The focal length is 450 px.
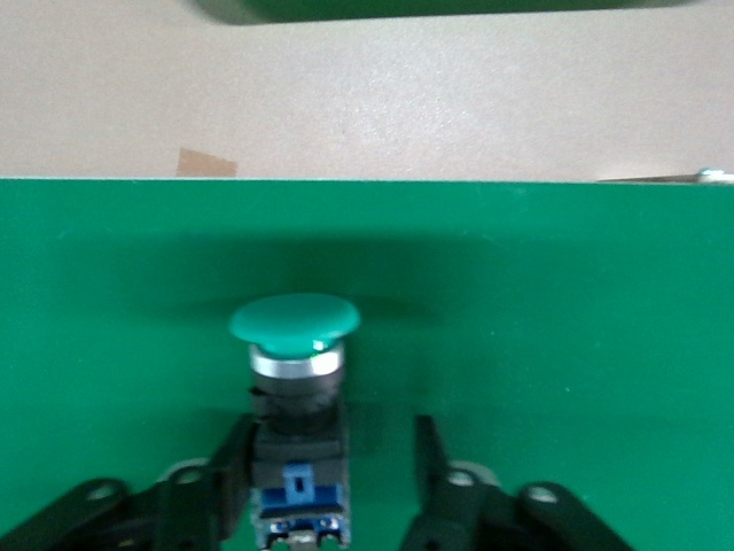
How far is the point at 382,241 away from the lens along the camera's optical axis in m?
0.15

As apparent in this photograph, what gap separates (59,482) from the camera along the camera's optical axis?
0.566ft

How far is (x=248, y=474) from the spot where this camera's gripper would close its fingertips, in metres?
0.04

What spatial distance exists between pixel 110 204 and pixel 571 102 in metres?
0.20

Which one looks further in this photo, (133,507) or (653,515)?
(653,515)

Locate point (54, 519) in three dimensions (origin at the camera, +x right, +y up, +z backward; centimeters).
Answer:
(-7.0, -5.4, -9.7)

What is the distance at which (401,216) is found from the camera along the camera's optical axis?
0.484ft

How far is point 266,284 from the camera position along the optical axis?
0.506 feet

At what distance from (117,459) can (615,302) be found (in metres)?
0.19

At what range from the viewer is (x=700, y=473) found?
161mm

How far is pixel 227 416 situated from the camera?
164mm

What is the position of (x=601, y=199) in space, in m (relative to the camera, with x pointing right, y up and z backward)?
(0.075, 0.025, -0.143)

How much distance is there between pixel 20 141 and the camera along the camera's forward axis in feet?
0.72

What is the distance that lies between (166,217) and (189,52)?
0.10 m

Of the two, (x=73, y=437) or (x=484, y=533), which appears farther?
(x=73, y=437)

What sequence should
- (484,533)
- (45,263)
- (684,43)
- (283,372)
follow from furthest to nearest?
(684,43) → (45,263) → (283,372) → (484,533)

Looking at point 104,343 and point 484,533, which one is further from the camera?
point 104,343

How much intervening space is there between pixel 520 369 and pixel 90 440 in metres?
0.16

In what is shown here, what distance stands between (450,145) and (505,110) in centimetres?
2.9

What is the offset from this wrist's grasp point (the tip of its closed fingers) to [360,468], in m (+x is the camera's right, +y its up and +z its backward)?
(0.007, -0.012, -0.002)

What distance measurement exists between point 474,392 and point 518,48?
0.15 meters

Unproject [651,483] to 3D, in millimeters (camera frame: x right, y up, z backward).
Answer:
(104, -76, -163)

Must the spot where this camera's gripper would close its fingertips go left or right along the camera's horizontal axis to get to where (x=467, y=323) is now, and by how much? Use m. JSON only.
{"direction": "right", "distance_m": 0.045}

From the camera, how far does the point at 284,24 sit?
202 millimetres

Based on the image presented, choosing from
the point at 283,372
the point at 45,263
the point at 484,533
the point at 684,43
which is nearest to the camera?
the point at 484,533

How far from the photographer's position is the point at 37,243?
155mm

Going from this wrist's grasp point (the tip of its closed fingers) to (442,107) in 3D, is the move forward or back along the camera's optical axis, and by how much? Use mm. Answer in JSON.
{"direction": "forward", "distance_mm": 42}
